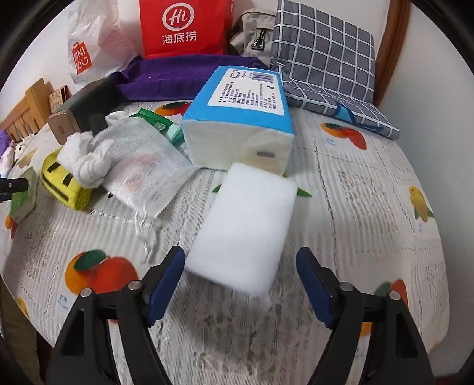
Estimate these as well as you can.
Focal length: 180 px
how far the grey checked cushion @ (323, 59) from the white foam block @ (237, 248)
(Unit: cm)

42.1

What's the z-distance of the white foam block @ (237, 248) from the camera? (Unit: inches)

4.4

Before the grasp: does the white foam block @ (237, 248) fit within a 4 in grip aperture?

yes

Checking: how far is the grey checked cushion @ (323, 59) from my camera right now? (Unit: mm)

279

